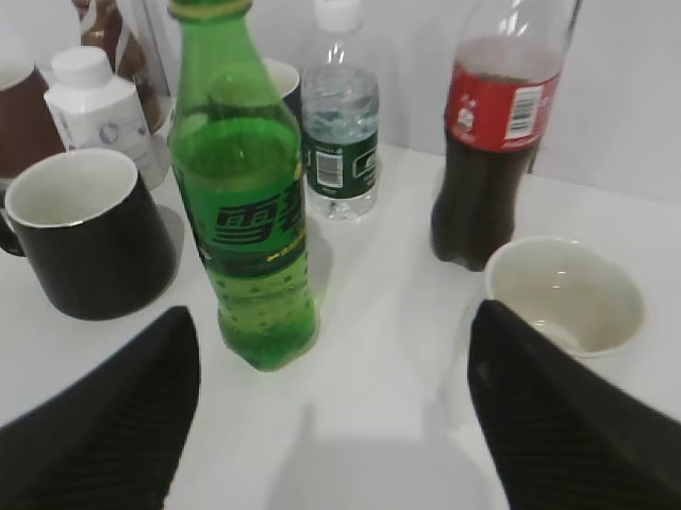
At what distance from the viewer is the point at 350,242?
389 mm

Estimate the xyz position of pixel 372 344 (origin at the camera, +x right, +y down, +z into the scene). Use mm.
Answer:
(19, 67, 322)

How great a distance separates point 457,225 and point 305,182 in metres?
0.13

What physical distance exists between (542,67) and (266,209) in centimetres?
16.8

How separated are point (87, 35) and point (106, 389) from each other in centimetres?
43.8

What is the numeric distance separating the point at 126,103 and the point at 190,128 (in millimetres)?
225

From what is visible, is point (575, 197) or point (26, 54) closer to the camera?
point (575, 197)

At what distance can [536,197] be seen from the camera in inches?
17.07

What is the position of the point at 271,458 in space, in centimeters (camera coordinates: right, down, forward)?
(-3.7, 11.6, 27.3)

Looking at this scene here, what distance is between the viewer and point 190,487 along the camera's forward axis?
264mm

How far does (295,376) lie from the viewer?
308 millimetres

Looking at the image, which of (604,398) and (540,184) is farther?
(540,184)

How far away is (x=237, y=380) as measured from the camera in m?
0.31

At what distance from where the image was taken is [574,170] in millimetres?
442

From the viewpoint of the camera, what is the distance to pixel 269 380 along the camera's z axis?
1.006 ft

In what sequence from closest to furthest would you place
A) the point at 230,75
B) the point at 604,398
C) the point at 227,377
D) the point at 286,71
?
the point at 604,398
the point at 230,75
the point at 227,377
the point at 286,71

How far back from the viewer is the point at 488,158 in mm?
313

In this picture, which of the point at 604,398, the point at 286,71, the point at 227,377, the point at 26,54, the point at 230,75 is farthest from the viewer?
the point at 26,54

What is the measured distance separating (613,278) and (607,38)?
7.71 inches

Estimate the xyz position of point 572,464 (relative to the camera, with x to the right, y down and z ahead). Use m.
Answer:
(0.034, 0.034, 0.077)

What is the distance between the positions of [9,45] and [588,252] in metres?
0.66

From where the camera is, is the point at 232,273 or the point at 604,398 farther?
the point at 232,273

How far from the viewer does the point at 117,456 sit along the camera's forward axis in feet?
0.26
